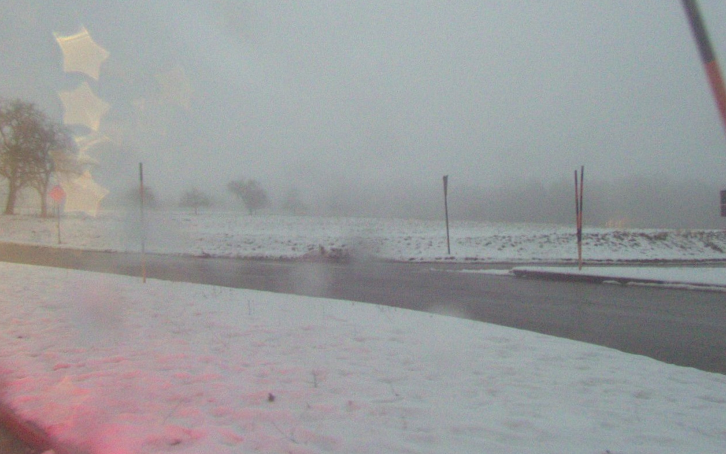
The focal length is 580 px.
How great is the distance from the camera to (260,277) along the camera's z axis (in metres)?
13.5

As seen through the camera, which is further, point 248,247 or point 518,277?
point 248,247

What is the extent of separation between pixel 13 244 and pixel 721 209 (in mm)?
36232

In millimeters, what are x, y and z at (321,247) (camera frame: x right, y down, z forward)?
(-1713, 816, 23565)

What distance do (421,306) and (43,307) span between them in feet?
18.4

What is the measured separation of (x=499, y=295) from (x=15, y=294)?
8.07 meters

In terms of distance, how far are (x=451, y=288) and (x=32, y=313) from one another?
713cm

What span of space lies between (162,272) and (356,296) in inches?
276

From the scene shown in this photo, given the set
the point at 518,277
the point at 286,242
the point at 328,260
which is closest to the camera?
the point at 518,277

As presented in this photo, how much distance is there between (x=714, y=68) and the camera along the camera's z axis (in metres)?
2.24

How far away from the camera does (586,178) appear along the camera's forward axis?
13172 millimetres

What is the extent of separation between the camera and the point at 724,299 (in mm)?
10823

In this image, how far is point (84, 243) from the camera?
2963cm

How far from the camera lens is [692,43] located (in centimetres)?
223

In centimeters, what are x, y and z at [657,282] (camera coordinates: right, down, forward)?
(583, 107, 1164)

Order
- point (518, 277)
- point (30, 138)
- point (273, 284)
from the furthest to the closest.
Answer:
point (30, 138)
point (518, 277)
point (273, 284)

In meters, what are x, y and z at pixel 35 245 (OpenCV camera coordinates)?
(-16.04, 0.87, 27.84)

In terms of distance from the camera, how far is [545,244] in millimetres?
23769

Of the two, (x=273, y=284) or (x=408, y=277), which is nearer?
(x=273, y=284)

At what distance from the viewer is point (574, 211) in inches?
529

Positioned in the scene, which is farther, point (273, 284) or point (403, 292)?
point (273, 284)

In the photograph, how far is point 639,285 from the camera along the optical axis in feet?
38.5

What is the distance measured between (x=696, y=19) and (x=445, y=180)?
19061 mm
